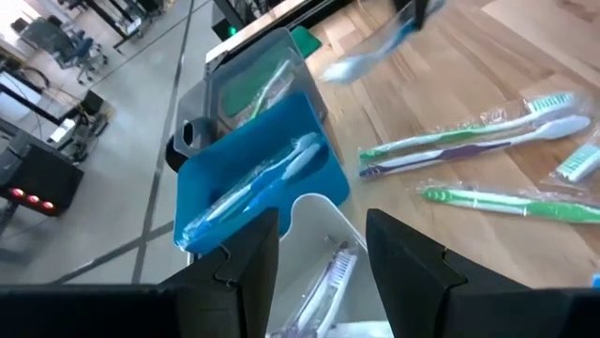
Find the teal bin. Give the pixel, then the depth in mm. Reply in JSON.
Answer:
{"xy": [253, 178], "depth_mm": 336}

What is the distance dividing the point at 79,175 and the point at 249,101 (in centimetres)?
331.4

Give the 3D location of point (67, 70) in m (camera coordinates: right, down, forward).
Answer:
(-3.457, -1.480, 4.412)

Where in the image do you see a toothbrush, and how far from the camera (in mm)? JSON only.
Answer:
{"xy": [327, 276], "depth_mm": 253}

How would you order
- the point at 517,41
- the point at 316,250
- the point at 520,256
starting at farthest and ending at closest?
the point at 517,41 → the point at 316,250 → the point at 520,256

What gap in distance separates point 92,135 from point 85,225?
1518 millimetres

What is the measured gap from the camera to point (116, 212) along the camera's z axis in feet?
7.55

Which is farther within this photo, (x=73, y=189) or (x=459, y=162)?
(x=73, y=189)

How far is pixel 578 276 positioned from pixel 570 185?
6.9 cm

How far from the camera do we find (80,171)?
305.2 cm

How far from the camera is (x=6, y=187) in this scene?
8.046ft

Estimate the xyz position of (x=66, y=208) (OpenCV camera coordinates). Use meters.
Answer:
(-2.190, 0.345, 2.785)

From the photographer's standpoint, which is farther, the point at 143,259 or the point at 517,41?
the point at 143,259

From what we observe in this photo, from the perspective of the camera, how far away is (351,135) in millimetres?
367

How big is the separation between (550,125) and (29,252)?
364.7cm

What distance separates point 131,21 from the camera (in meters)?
4.86

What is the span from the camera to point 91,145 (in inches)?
134.91

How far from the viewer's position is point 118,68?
4.55 m

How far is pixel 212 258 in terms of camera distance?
0.225 ft
